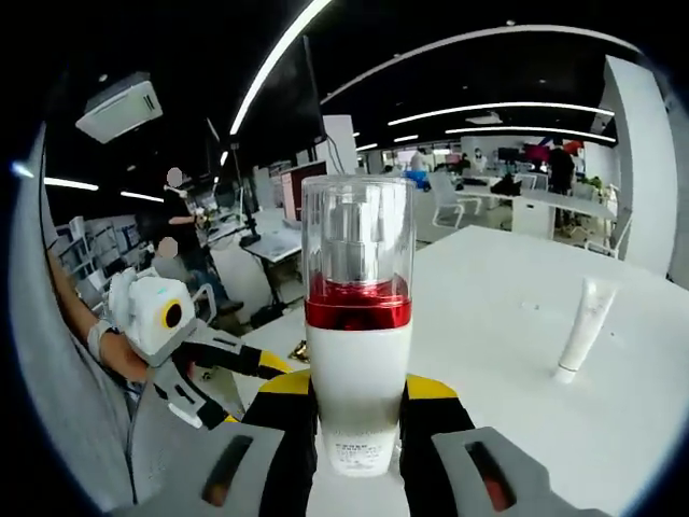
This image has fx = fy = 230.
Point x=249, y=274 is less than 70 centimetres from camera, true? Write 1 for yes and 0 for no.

0

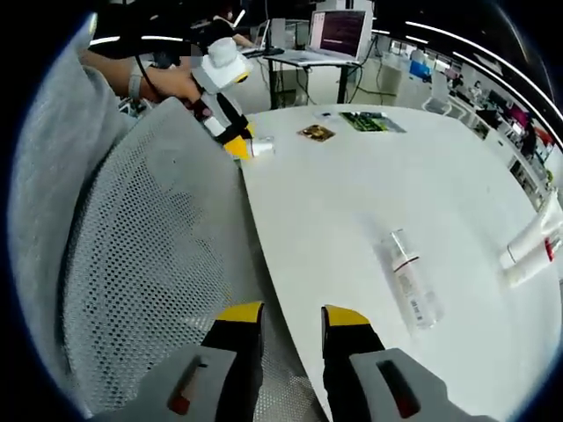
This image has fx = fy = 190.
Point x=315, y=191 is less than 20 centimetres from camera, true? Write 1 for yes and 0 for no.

0

